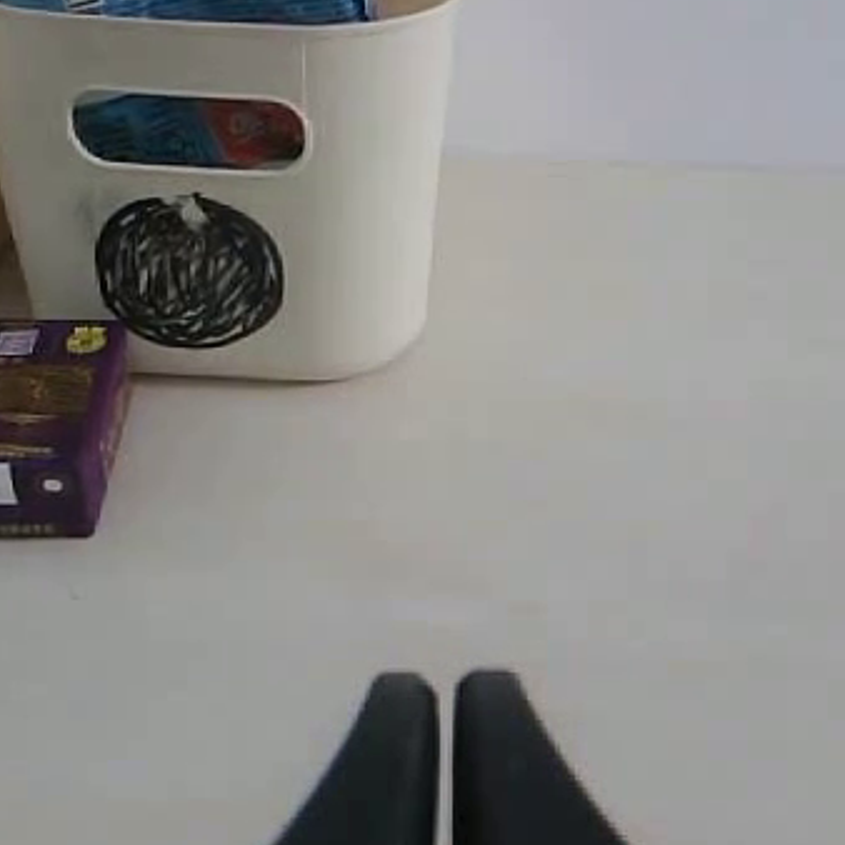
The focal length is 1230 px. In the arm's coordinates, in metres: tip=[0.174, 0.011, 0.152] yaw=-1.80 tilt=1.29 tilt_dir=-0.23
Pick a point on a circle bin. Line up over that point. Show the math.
Circle bin: at (303, 261)
Spot straight below the gripper: below the picture
Error right in the picture ≈ -0.050 m
Error up in the picture ≈ 0.311 m
Picture right, in the arm's axes = (cos(yaw), sin(yaw)) = (cos(-1.80), sin(-1.80)) = (-0.227, -0.974)
Picture up, in the arm's axes = (-sin(yaw), cos(yaw)) = (0.974, -0.227)
Move = error right · picture right + error up · picture up = -0.050 · (-0.227, -0.974) + 0.311 · (0.974, -0.227) = (0.314, -0.022) m
Target = tip + move = (0.174, 0.011) + (0.314, -0.022) = (0.488, -0.011) m
Length of the move = √(0.314² + (-0.022)²) = 0.315 m
Lined up to begin with (within 0.02 m)? 0.315 ≥ 0.02, so no
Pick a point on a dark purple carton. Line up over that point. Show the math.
Dark purple carton: at (21, 461)
Spot straight below the gripper: below the picture
Error right in the picture ≈ -0.130 m
Error up in the picture ≈ 0.226 m
Picture right, in the arm's axes = (cos(yaw), sin(yaw)) = (cos(-1.80), sin(-1.80)) = (-0.227, -0.974)
Picture up, in the arm's axes = (-sin(yaw), cos(yaw)) = (0.974, -0.227)
Move = error right · picture right + error up · picture up = -0.130 · (-0.227, -0.974) + 0.226 · (0.974, -0.227) = (0.250, 0.075) m
Target = tip + move = (0.174, 0.011) + (0.250, 0.075) = (0.424, 0.086) m
Length of the move = √(0.250² + 0.075²) = 0.261 m
Lined up to begin with (within 0.02 m)? 0.261 ≥ 0.02, so no
